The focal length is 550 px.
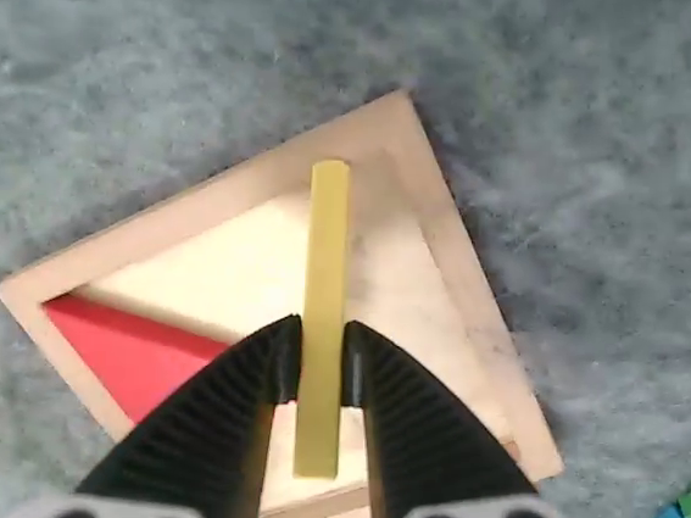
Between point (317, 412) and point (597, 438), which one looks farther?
point (597, 438)

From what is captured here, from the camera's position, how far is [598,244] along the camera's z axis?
5.64 inches

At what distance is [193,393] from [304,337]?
29 mm

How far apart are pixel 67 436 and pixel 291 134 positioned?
0.13 m

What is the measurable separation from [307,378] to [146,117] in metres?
0.08

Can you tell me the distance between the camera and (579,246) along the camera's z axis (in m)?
0.14

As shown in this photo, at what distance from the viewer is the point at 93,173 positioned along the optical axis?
148 millimetres

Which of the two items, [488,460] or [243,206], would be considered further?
[243,206]

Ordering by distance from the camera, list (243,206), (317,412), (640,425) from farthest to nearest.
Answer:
(640,425) → (243,206) → (317,412)

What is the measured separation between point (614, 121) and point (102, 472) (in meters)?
0.13

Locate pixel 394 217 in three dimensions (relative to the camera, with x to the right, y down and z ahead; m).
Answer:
(0.013, -0.011, 0.143)

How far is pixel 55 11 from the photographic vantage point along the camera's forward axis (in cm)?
13.2

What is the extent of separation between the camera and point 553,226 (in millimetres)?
142

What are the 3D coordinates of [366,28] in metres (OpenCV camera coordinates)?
(0.005, -0.053, 0.127)

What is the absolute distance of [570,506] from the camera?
0.596 feet

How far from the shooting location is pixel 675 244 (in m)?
0.14

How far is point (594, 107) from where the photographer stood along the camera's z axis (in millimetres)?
129

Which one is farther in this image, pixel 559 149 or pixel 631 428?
pixel 631 428

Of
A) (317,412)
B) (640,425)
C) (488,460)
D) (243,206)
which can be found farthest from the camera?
(640,425)

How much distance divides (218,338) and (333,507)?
2.76 inches

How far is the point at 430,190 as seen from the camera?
0.13 m

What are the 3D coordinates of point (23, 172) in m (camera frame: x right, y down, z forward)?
(-0.087, -0.023, 0.150)

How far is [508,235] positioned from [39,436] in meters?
0.17
